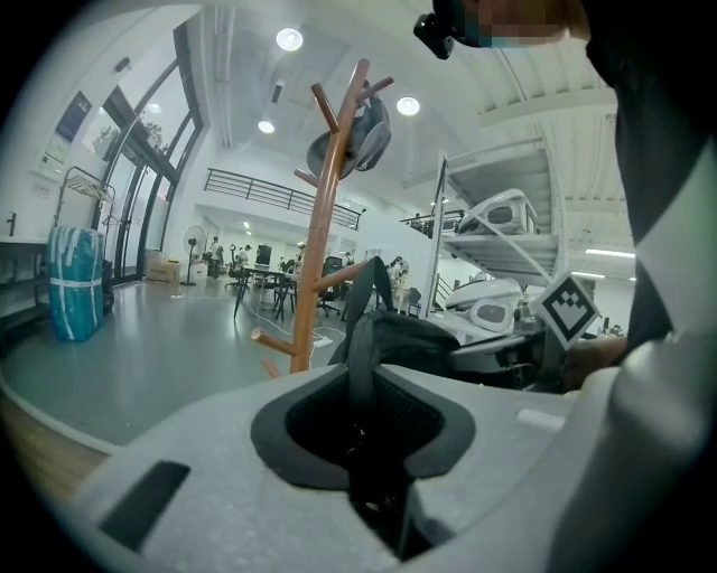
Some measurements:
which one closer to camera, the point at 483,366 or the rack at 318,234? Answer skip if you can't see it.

The point at 483,366 is in front.

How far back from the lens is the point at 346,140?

Roughly 25.0 centimeters.

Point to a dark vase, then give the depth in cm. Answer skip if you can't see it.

skip

